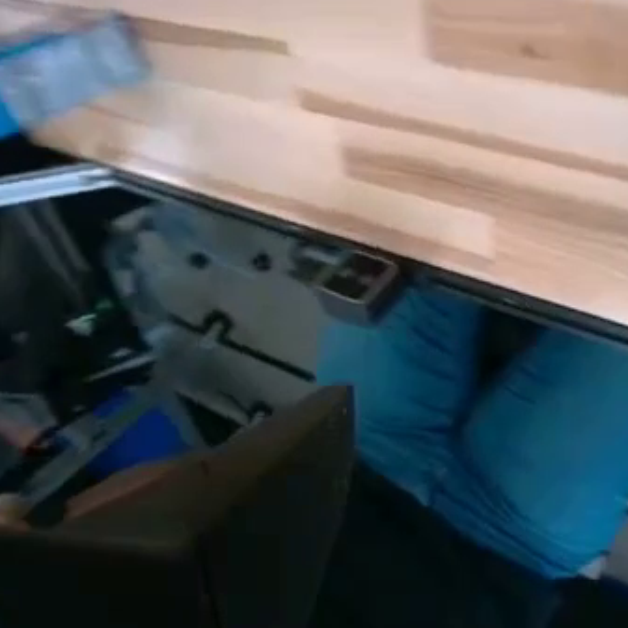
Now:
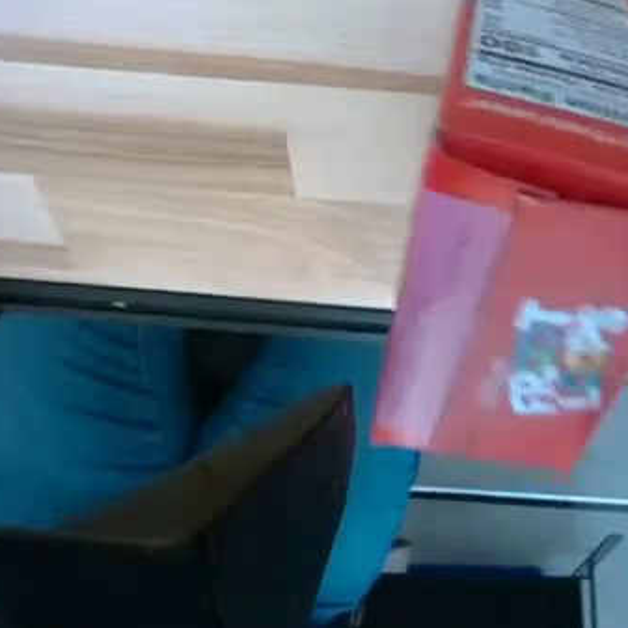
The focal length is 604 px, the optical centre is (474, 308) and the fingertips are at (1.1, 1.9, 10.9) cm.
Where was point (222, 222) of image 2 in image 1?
[599, 265]
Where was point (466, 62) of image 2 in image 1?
out of view
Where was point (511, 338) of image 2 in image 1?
out of view
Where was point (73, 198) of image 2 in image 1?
[511, 233]
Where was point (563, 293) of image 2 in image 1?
out of view
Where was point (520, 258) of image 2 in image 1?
out of view
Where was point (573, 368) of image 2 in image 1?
out of view
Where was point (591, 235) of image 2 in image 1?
out of view
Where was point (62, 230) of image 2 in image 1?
[496, 250]
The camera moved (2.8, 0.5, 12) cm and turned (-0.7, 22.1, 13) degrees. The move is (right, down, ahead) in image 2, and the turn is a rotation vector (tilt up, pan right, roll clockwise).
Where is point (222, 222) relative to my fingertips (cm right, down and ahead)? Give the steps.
In image 1: (599, 265)
Lens distortion: small
Corrected for the turn = (599, 265) rotated by (0.7, -22.1, -13) degrees = (351, 257)
Disparity in x = 351 - 222 = 129 px
Pixels from centre = 351 - 474 = -123 px
Depth = (focal length * move right - pixels from centre * move ahead) / disparity = (604 * 2.8 - (-123) * 12) / 129 = (1691.2 - (-1476)) / 129 = 3167.2 / 129 = 24.6 cm
Right of the camera = (x - centre x) * depth / focal length = (222 - 474) * 24.6 / 604 = -10.3 cm
Down from the camera = (y - centre y) * depth / focal length = (222 - 308) * 24.6 / 604 = -3.5 cm
From the fingertips = (right, down, depth) - fingertips = (-10.3, -3.5, 24.6) - (1.1, 1.9, 10.9) = (-11.4, -5.4, 13.7) cm
Between the fingers? no
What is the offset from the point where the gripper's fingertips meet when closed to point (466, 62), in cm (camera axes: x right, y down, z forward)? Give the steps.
In image 1: out of view, so can't triangulate
Estimated depth: about 10.1 cm
Right of the camera = (x - centre x) * depth / focal length = (466 - 474) * 10.1 / 604 = -0.1 cm
Down from the camera = (y - centre y) * depth / focal length = (62 - 308) * 10.1 / 604 = -4.1 cm
From the fingertips = (right, down, depth) - fingertips = (-0.1, -4.1, 10.1) - (1.1, 1.9, 10.9) = (-1.2, -6.0, -0.8) cm
Between the fingers? no
